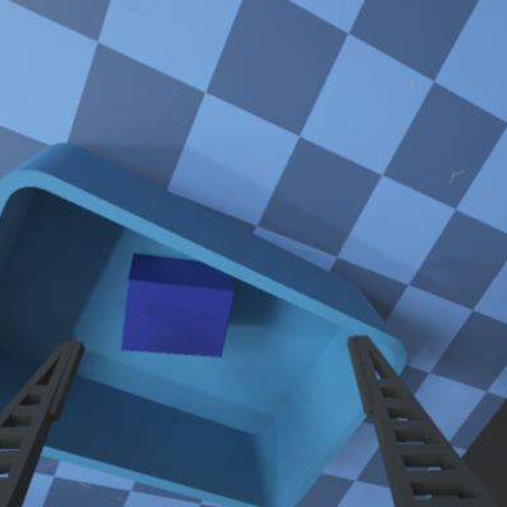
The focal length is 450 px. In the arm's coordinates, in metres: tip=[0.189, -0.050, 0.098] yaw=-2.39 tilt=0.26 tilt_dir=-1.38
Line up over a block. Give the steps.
Block: pixel (176, 306)
Where the gripper would land: (208, 295)
Gap right in the picture ≈ -0.013 m
Gap up in the picture ≈ -0.003 m
Picture right, in the arm's axes = (cos(yaw), sin(yaw)) = (cos(-2.39), sin(-2.39)) = (-0.731, -0.683)
Picture up, in the arm's axes = (-sin(yaw), cos(yaw)) = (0.683, -0.731)
Move = gap right × picture right + gap up × picture up = -0.013 × (-0.731, -0.683) + (-0.003) × (0.683, -0.731) = (0.007, 0.011) m
Goal = tip + move = (0.189, -0.050) + (0.007, 0.011) = (0.196, -0.039) m
Length of the move = √(0.007² + 0.011²) = 0.013 m
Lined up before the move (within 0.02 m)? 0.013 < 0.02, so yes
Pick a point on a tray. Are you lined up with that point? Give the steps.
Tray: pixel (139, 402)
Where the gripper would land: (208, 295)
Gap right in the picture ≈ -0.036 m
Gap up in the picture ≈ -0.068 m
Picture right, in the arm's axes = (cos(yaw), sin(yaw)) = (cos(-2.39), sin(-2.39)) = (-0.731, -0.683)
Picture up, in the arm's axes = (-sin(yaw), cos(yaw)) = (0.683, -0.731)
Move = gap right × picture right + gap up × picture up = -0.036 × (-0.731, -0.683) + (-0.068) × (0.683, -0.731) = (-0.020, 0.074) m
Goal = tip + move = (0.189, -0.050) + (-0.020, 0.074) = (0.169, 0.024) m
Length of the move = √((-0.020)² + 0.074²) = 0.077 m
Lined up (within 0.02 m)? 0.077 ≥ 0.02, so no
